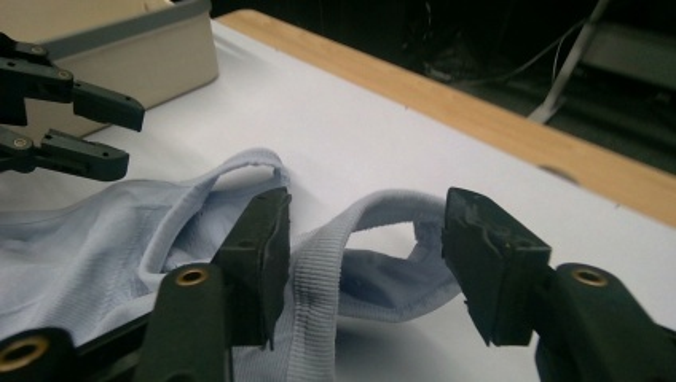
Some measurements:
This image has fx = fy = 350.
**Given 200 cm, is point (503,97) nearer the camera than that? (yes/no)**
Yes.

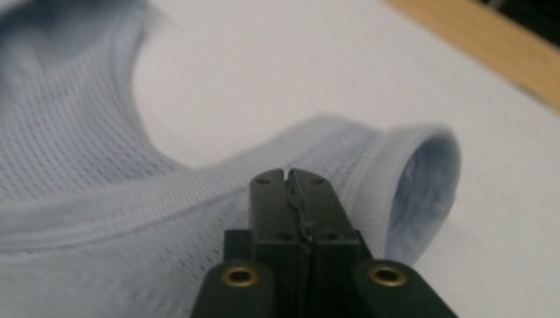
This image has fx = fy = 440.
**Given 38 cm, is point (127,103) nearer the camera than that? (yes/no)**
Yes.

